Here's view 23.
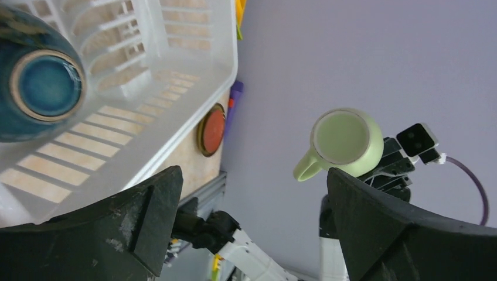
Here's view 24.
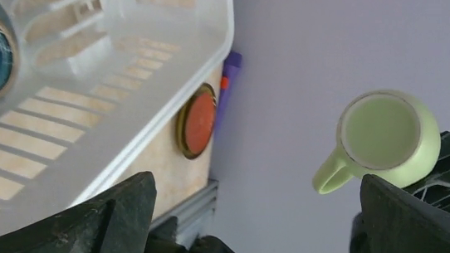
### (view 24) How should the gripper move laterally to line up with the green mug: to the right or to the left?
right

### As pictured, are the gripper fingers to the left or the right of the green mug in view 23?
left

